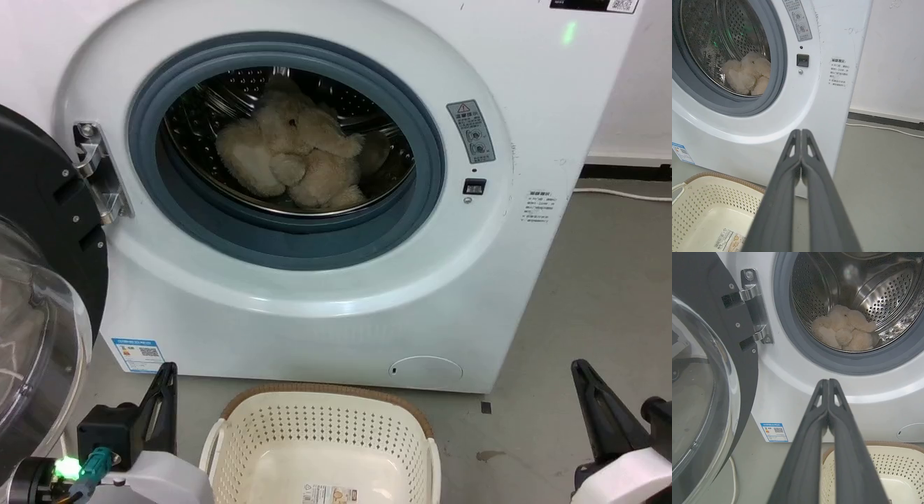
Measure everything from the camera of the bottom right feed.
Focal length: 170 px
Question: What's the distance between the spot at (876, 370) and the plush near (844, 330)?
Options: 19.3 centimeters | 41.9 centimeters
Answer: 19.3 centimeters

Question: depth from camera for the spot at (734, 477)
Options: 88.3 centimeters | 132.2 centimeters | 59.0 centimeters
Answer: 59.0 centimeters

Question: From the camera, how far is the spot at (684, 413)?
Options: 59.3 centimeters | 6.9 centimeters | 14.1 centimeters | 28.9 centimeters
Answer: 28.9 centimeters

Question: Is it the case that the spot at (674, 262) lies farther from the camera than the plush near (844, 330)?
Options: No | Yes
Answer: No

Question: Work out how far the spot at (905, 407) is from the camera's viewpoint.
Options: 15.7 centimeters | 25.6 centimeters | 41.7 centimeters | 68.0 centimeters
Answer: 41.7 centimeters

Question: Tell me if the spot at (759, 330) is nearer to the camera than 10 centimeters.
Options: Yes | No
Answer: No

